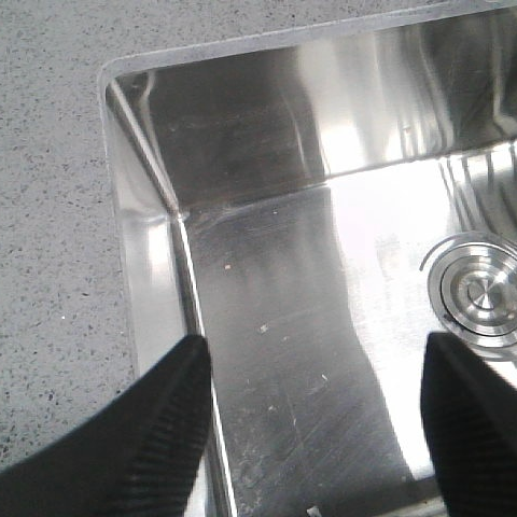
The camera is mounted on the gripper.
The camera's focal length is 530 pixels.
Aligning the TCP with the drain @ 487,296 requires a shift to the right.
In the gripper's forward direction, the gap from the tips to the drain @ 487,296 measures 36cm.
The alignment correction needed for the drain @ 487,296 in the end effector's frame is 17cm to the right and 17cm down.
